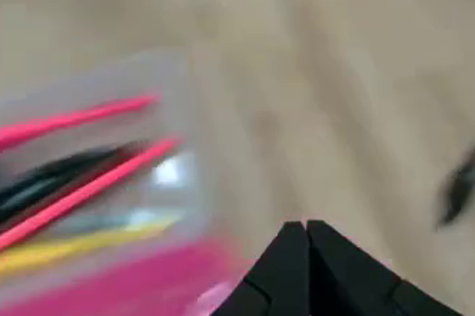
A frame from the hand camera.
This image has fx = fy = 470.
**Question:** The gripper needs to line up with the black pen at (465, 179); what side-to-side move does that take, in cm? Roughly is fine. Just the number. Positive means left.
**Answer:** -11

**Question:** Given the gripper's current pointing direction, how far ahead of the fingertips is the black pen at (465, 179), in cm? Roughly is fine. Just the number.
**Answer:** 15

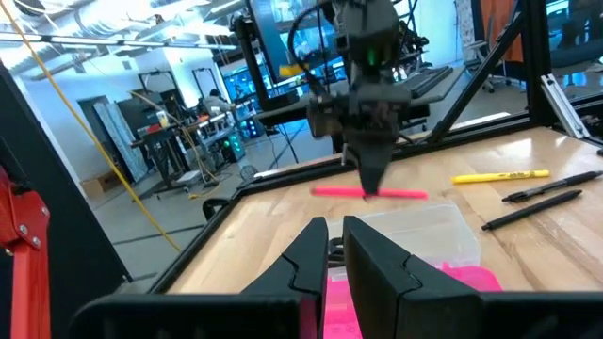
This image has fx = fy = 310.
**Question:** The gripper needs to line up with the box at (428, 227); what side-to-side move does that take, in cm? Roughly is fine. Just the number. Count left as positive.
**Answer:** -16

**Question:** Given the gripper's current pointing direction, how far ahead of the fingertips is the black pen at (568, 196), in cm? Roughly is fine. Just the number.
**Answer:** 27

